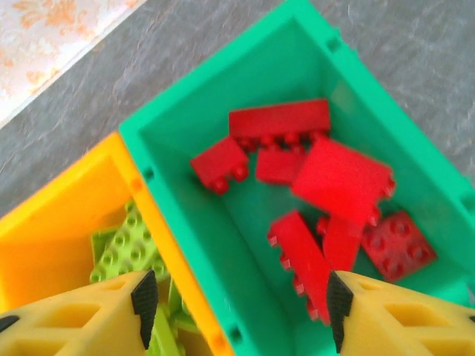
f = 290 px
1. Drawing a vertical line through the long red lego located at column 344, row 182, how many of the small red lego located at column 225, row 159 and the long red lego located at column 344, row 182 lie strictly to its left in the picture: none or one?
one
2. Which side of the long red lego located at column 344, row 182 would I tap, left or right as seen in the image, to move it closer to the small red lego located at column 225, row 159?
right
